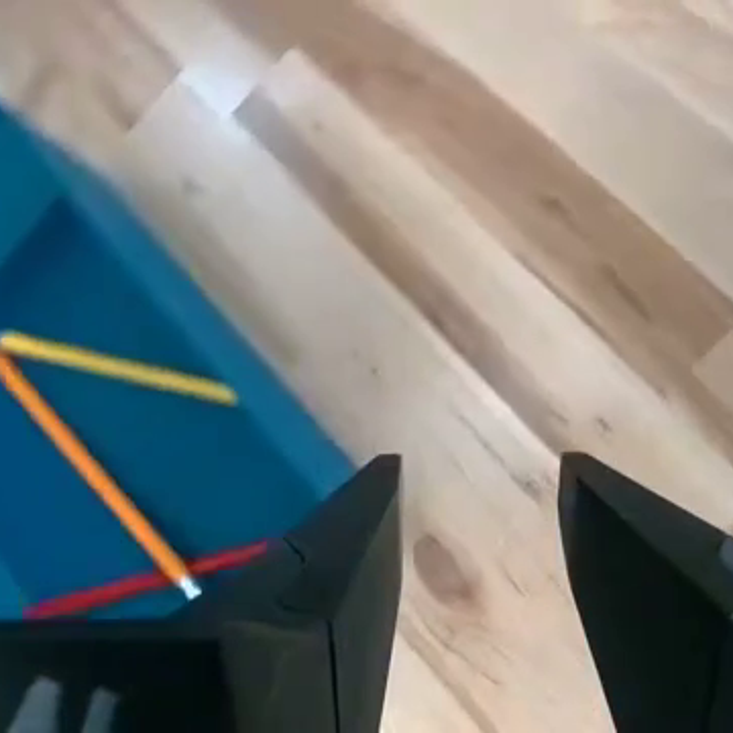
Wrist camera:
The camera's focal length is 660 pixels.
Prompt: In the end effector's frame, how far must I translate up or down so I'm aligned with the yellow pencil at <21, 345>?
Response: 51 millimetres down

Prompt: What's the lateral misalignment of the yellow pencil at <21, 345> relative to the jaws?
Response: 218 millimetres to the left

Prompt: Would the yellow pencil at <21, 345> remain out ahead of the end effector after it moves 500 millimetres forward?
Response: No

